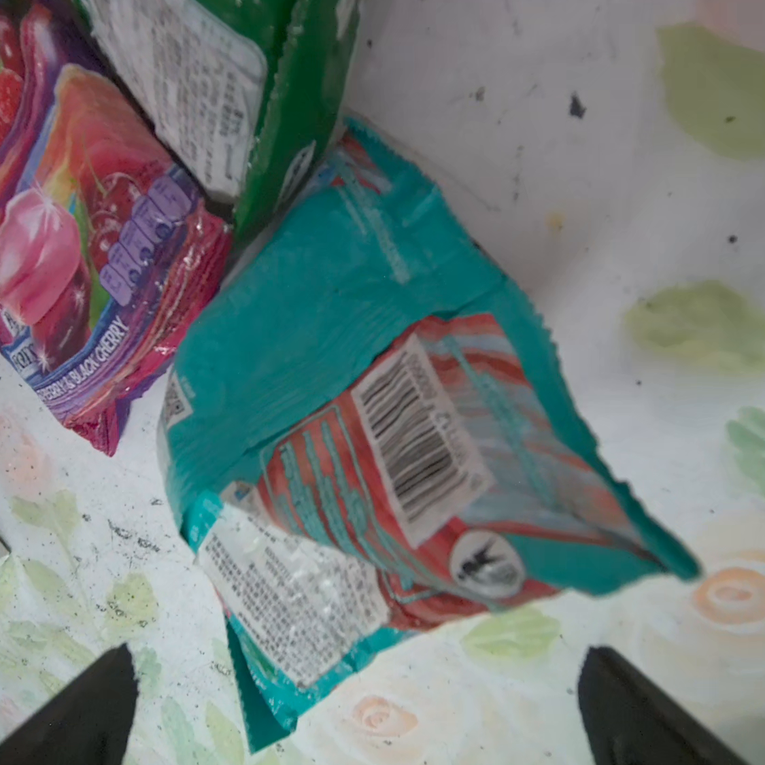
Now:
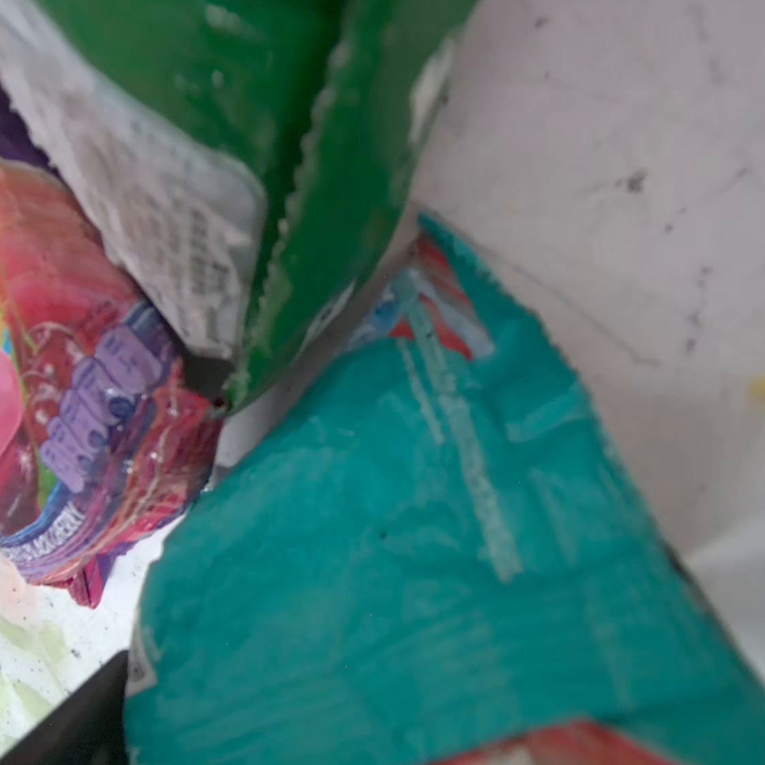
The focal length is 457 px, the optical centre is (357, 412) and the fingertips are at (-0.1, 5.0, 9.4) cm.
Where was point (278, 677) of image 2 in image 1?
[279, 378]
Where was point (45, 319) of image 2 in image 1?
[114, 171]
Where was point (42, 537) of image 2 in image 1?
[88, 359]
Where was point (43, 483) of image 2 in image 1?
[94, 311]
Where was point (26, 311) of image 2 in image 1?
[100, 166]
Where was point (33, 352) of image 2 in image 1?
[103, 196]
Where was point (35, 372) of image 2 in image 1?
[102, 212]
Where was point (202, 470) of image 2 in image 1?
[212, 288]
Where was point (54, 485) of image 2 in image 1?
[105, 305]
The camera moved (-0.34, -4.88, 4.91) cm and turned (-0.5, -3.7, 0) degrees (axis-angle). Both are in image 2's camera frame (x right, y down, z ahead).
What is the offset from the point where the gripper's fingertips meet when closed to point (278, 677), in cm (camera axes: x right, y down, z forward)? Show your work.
Match in image 1: (279, 378)
Lens distortion: small
With the camera's turn undone = (279, 378) rotated by (0.5, 3.7, 0) degrees = (309, 374)
Disparity in y = 374 - 677 = -303 px
Pixels from centre = 374 - 412 = -38 px
Depth = (focal length * move down - pixels from centre * move ahead) / disparity = (457 * (-4.88) - (-38) * 4.91) / (-303) = (-2230.16 - (-186.58)) / (-303) = -2043.58 / (-303) = 6.7 cm
Right of the camera ~ -1.2 cm
Down from the camera ~ 3.6 cm
Offset = (right, down, depth) - fingertips = (-1.2, 3.6, 6.7) - (-0.1, 5.0, 9.4) = (-1.1, -1.4, -2.7) cm
Would closing now pinch that exact spot? no
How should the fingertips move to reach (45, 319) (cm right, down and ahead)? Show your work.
Match in image 1: (114, 171)
Lens distortion: small, but non-square pixels can throw off triangulation
Estimated depth ~ 8.3 cm
Right of the camera = (x - centre x) * depth / focal length = (45 - 357) * 8.3 / 457 = -5.7 cm
Down from the camera = (y - centre y) * depth / focal length = (319 - 412) * 8.3 / 457 = -1.7 cm
Offset = (right, down, depth) - fingertips = (-5.7, -1.7, 8.3) - (-0.1, 5.0, 9.4) = (-5.6, -6.7, -1.1) cm
Would closing now pinch that exact spot? no
